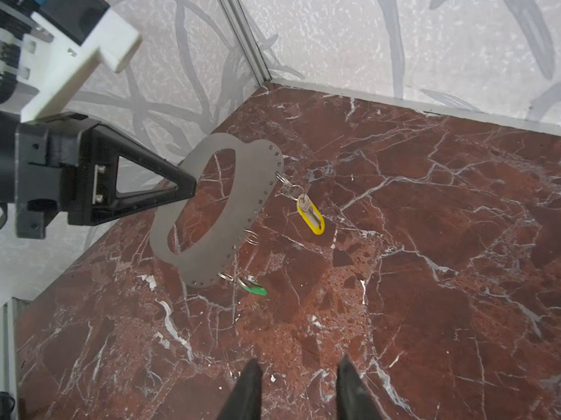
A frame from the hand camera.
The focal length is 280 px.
Estimate the distance from the camera to the green key. (in cm)
Roughly 38.5 centimetres from the viewpoint.
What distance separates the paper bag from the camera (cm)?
I don't see any paper bag in this image.
Locate a yellow key and estimate the distance from the camera (cm).
(x=312, y=216), 37.8 centimetres
